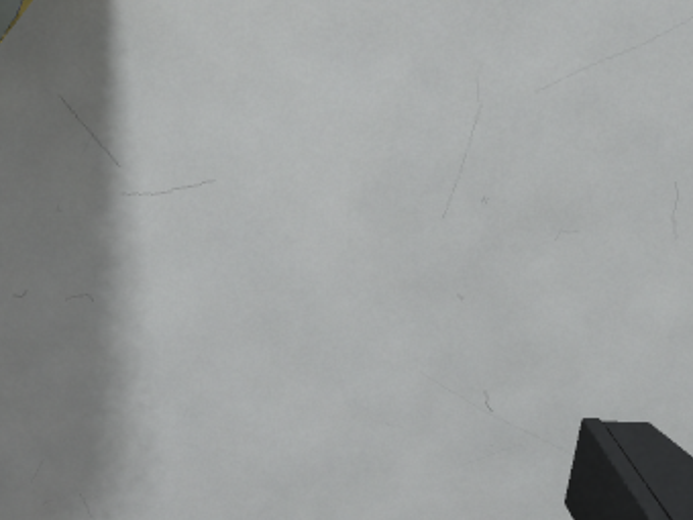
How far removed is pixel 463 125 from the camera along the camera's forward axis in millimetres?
265

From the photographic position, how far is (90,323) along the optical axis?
0.274 metres

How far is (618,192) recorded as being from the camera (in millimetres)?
279

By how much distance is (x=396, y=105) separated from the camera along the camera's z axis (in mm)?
260

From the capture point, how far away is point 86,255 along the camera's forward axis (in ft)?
0.871
